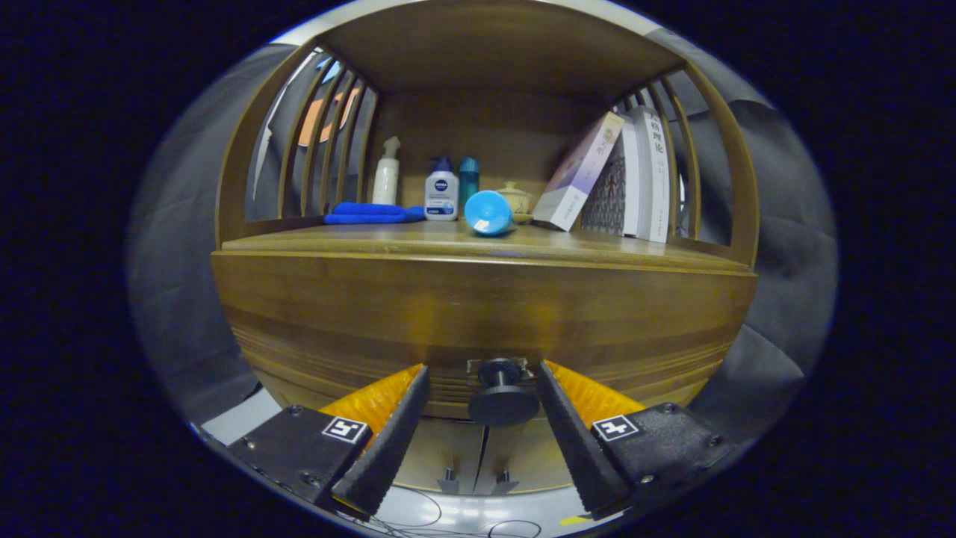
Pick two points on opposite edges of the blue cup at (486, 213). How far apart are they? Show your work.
True size ≈ 3.1 cm
Edge pixels: (465, 220), (510, 207)
Size in pixels = √((510 - 465)² + (220 - 207)²) = 47 px
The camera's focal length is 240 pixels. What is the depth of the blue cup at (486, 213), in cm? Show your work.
Depth = focal length × true size / size in pixels = 240 × 3.1 / 47 = 15.8 cm
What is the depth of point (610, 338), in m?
0.134
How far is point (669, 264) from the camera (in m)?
0.123
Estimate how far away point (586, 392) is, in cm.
9.8
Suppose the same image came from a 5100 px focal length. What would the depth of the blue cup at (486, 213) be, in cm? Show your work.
Depth = focal length × true size / size in pixels = 5100 × 3.1 / 47 = 336.4 cm
